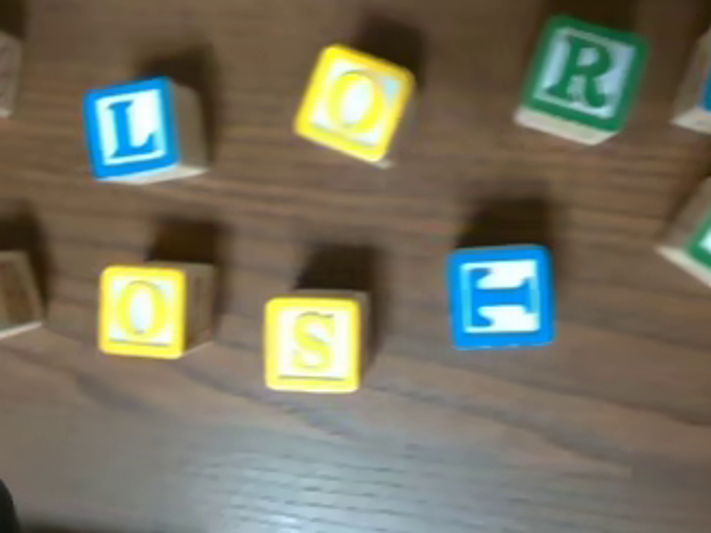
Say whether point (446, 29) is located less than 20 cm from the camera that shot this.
No.
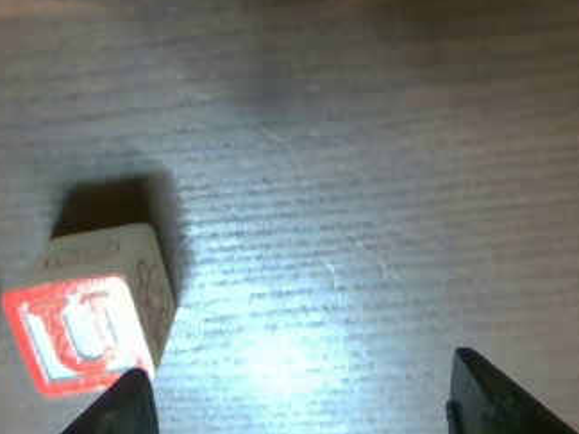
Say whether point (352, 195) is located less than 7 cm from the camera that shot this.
No.
